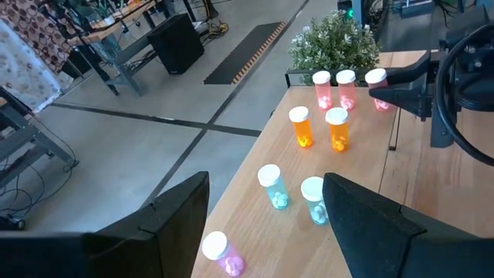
The lateral offset of the orange bottle at column 299, row 113 from the gripper fingertips is 5.9 centimetres to the right.
To be aimed dead at the small pink bottle at column 220, row 252, I should move in my camera view down.
Only counting the approach direction, the small pink bottle at column 220, row 252 is forward of the fingertip plane by 9.2 centimetres.
Measured against the claw, the small pink bottle at column 220, row 252 lies left.
